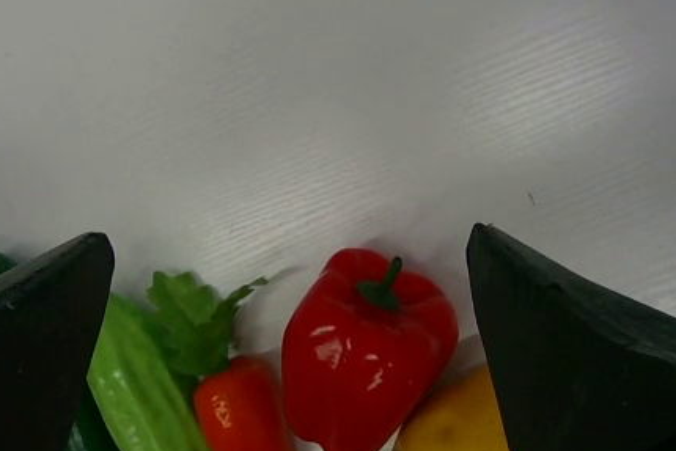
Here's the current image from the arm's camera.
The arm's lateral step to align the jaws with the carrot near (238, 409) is 3.1 cm to the left.
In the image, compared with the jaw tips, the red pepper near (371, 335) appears lower.
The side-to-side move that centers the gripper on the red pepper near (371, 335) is 3.2 cm to the right.
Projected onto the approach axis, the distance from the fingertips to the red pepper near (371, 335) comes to 3.2 cm.
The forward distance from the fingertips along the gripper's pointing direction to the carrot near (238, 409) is 2.6 cm.
